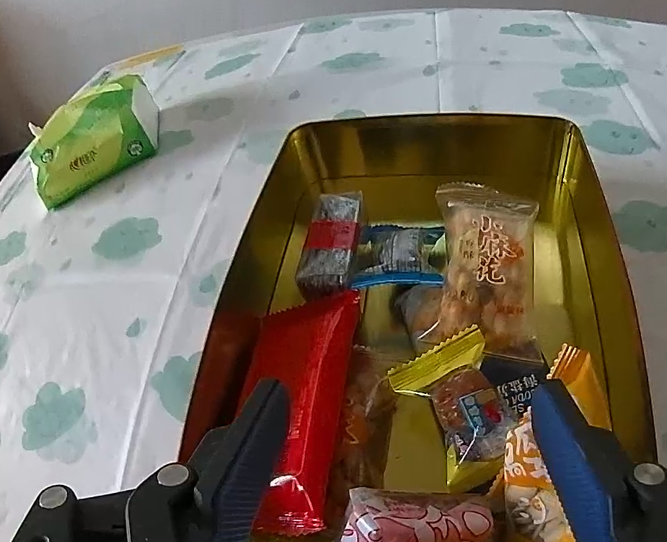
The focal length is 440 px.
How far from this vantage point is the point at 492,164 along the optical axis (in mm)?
262

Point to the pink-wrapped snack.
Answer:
[417, 532]

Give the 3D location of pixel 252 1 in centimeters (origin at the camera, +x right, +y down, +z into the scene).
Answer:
(-26.5, -76.6, 109.9)

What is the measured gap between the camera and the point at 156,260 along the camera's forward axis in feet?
0.976

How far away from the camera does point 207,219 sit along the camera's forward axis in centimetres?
31.0

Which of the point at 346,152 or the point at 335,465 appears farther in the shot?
the point at 346,152

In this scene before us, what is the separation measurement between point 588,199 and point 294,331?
0.164m

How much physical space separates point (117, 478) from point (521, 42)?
0.501 m

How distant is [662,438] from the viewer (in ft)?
0.499

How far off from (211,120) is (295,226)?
201 mm

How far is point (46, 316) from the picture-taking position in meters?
0.295

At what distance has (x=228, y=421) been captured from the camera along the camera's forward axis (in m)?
0.191

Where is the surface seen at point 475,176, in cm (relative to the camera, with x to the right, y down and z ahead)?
(9.0, -6.1, 27.2)

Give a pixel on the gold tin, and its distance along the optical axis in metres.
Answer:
[605,214], 0.176 metres

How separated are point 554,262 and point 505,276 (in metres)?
0.060

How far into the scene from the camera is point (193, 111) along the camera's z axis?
42.2cm

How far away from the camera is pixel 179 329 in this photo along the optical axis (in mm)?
256

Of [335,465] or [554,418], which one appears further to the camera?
[335,465]

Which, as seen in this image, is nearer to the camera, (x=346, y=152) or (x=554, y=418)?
(x=554, y=418)
